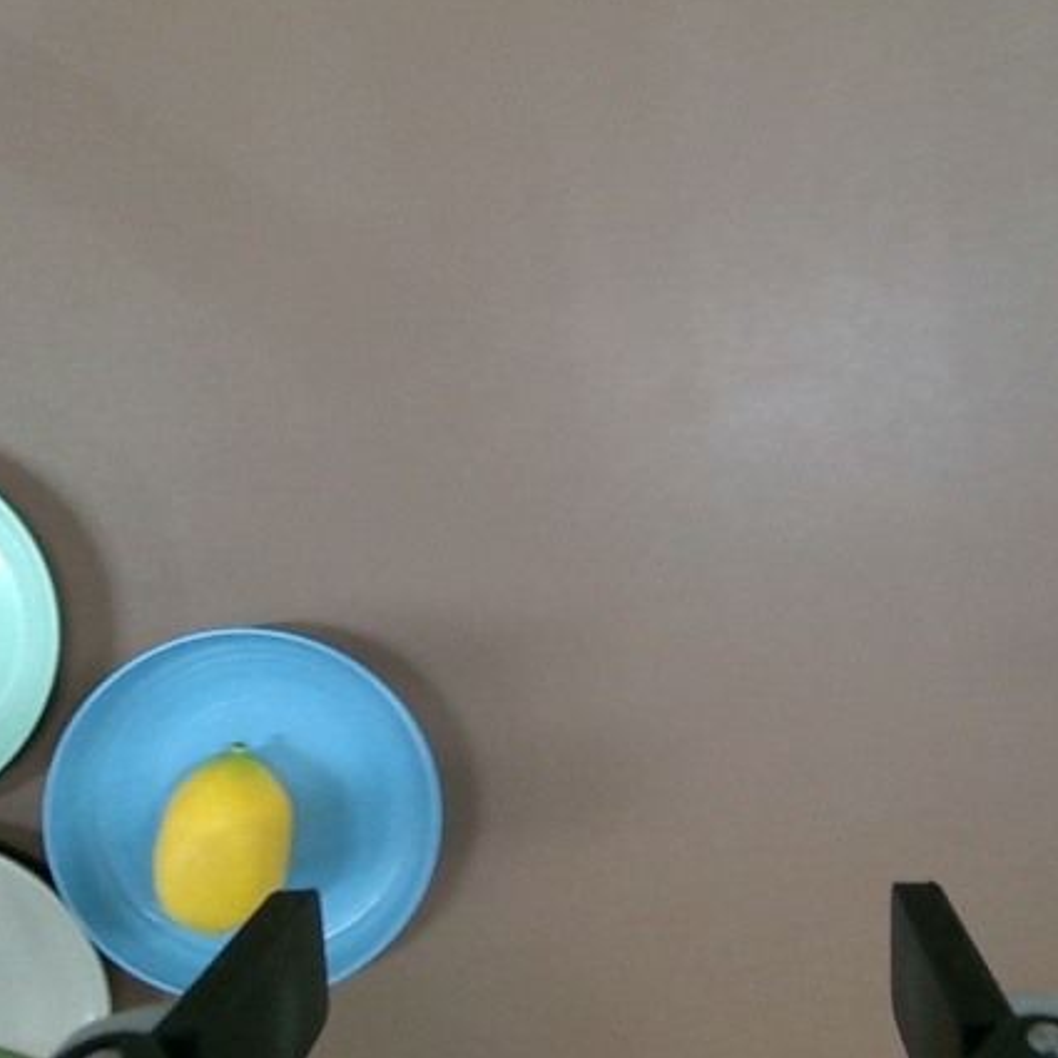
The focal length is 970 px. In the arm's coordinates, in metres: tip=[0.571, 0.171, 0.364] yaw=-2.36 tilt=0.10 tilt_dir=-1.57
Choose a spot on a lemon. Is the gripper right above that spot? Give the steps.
Lemon: at (225, 842)
Going straight down, the gripper lands at: (602, 624)
Gap right in the image ≈ -0.183 m
Gap up in the image ≈ -0.093 m
Image right, in the arm's axes = (cos(yaw), sin(yaw)) = (cos(-2.36), sin(-2.36)) = (-0.710, -0.704)
Image up, in the arm's axes = (-sin(yaw), cos(yaw)) = (0.704, -0.710)
Move = gap right × image right + gap up × image up = -0.183 × (-0.710, -0.704) + (-0.093) × (0.704, -0.710) = (0.064, 0.195) m
Target = tip + move = (0.571, 0.171) + (0.064, 0.195) = (0.635, 0.366) m
Distance to move = √(0.064² + 0.195²) = 0.205 m
Lined up (within 0.02 m)? 0.205 ≥ 0.02, so no
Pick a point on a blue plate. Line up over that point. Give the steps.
Blue plate: at (317, 718)
Going straight down, the gripper lands at: (602, 624)
Gap right in the image ≈ -0.153 m
Gap up in the image ≈ -0.047 m
Image right, in the arm's axes = (cos(yaw), sin(yaw)) = (cos(-2.36), sin(-2.36)) = (-0.710, -0.704)
Image up, in the arm's axes = (-sin(yaw), cos(yaw)) = (0.704, -0.710)
Move = gap right × image right + gap up × image up = -0.153 × (-0.710, -0.704) + (-0.047) × (0.704, -0.710) = (0.076, 0.141) m
Target = tip + move = (0.571, 0.171) + (0.076, 0.141) = (0.647, 0.312) m
Distance to move = √(0.076² + 0.141²) = 0.160 m
Lined up before the move (within 0.02 m)? 0.160 ≥ 0.02, so no
